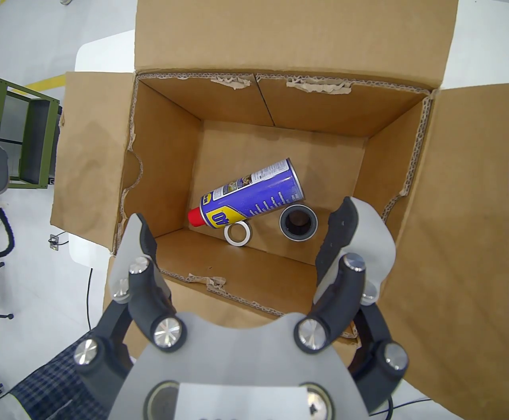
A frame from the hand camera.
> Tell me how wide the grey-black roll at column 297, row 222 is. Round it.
I'd estimate 5 cm.
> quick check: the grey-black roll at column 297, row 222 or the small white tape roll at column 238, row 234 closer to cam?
The grey-black roll is the nearer one.
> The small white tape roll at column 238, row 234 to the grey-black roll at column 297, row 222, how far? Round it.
It comes to 12 cm.
